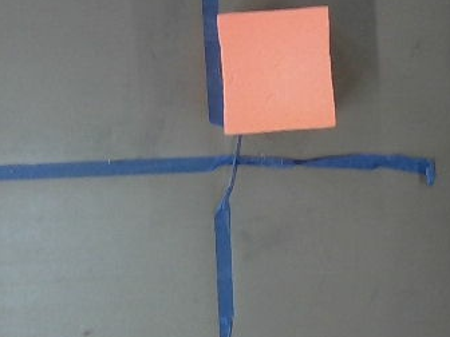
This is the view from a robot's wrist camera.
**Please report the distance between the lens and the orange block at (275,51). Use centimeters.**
32.2 cm.

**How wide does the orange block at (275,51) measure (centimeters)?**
5.6 cm.

